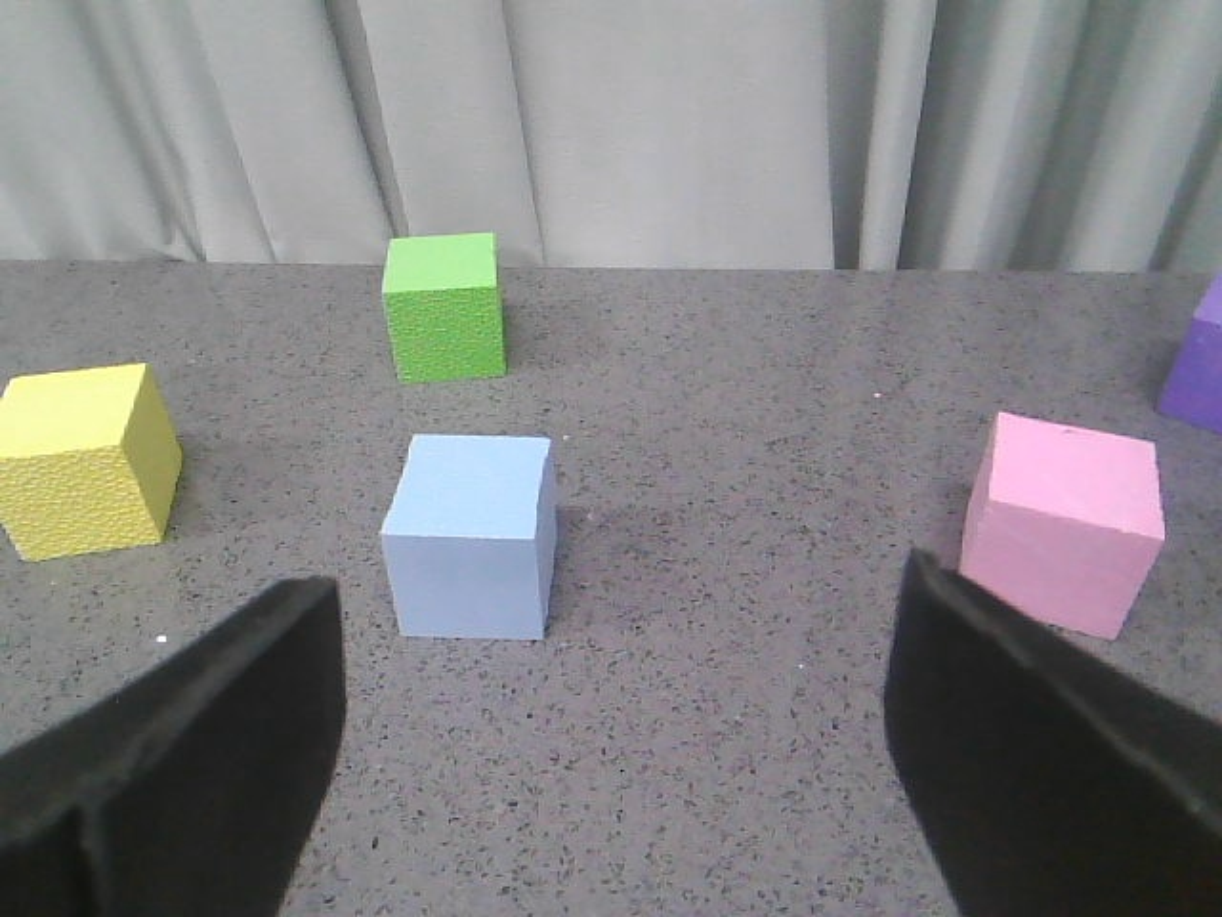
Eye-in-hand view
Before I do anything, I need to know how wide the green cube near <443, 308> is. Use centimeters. Around 6.3 cm across.
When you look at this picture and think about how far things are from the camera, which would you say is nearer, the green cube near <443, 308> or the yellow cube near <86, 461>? The yellow cube is closer.
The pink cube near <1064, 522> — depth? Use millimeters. Its depth is about 360 mm.
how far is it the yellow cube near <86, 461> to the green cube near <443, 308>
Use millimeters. Looks like 186 mm.
